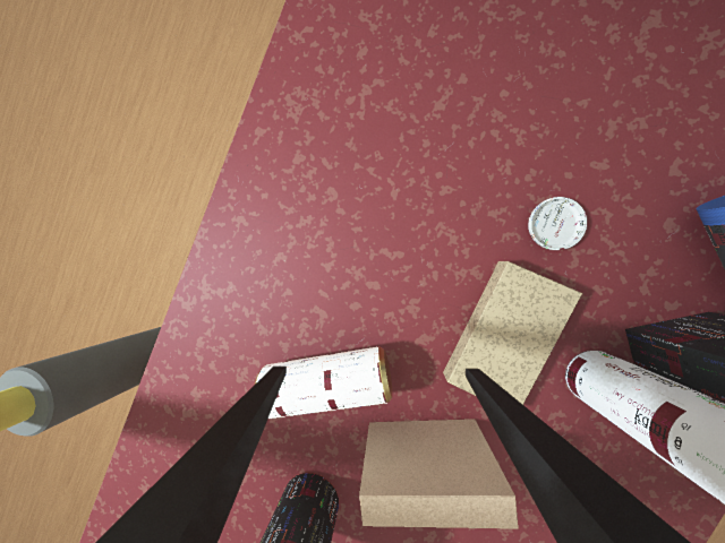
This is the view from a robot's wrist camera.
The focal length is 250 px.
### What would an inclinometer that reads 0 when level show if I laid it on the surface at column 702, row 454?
about 90 deg

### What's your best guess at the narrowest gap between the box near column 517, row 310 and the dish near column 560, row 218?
about 3 centimeters

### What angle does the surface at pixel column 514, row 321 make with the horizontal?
about 0 deg

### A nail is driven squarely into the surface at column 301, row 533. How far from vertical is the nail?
about 90 deg

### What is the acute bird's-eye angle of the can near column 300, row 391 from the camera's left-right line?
about 11 deg

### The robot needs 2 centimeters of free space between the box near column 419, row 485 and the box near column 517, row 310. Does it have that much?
yes

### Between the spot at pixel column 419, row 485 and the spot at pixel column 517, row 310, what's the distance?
about 17 centimeters

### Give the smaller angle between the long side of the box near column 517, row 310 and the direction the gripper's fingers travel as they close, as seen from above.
about 67 deg

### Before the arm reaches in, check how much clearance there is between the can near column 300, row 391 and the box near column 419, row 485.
about 4 centimeters

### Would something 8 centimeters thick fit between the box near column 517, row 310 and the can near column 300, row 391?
no

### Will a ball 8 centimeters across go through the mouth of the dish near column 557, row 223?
no

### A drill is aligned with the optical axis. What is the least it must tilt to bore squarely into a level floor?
about 7 deg

